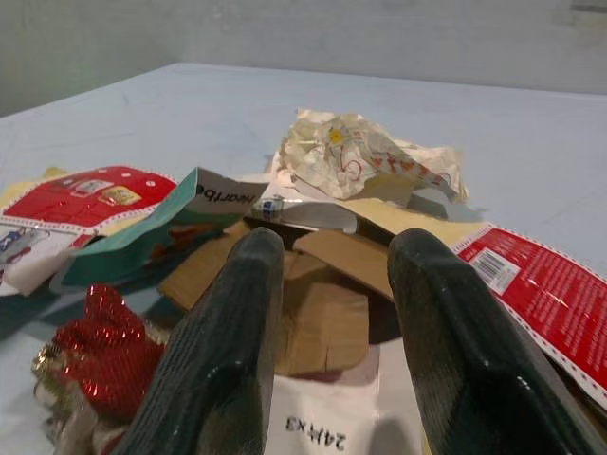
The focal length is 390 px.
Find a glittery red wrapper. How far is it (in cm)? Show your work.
Pixel: (112, 362)
Edge pixels: (79, 383), (142, 322)
Apparent span = sqrt((142 - 79)**2 + (383 - 322)**2) = 88 px
Physical span ~ 2.6 cm
Depth = focal length * physical span / apparent span = 390 * 2.6 / 88 = 11.5 cm
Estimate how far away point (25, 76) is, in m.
0.891
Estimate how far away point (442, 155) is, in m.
0.261
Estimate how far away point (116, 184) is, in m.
0.228
